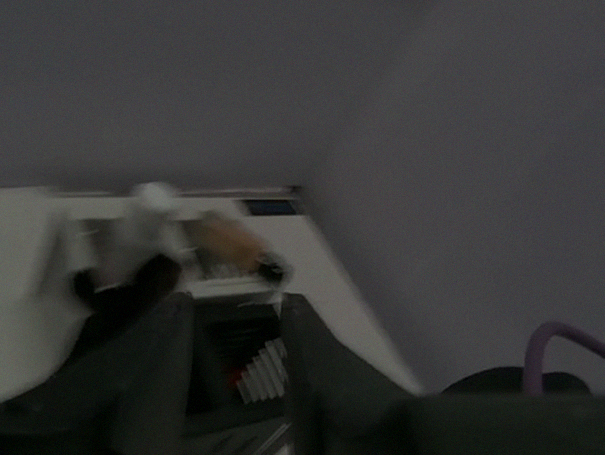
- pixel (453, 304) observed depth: 77 cm
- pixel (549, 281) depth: 68 cm
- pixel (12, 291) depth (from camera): 54 cm
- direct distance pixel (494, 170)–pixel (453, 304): 18 cm
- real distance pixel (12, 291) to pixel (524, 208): 57 cm
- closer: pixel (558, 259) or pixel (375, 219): pixel (558, 259)
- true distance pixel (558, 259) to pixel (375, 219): 26 cm
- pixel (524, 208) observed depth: 70 cm
